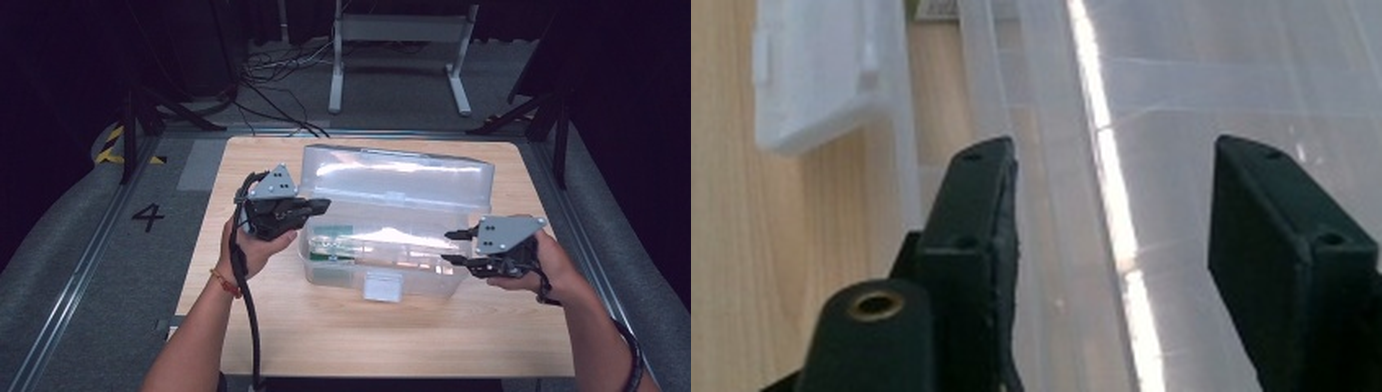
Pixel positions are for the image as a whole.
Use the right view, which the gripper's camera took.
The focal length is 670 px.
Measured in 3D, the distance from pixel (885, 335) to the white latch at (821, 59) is 15.9 centimetres.
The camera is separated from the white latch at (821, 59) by 20.6 centimetres.
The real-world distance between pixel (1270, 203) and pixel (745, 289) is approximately 20.8 centimetres.
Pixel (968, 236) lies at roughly 7.7 centimetres from the camera.
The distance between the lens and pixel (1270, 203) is 8.2 centimetres.
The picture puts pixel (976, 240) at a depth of 7.6 centimetres.
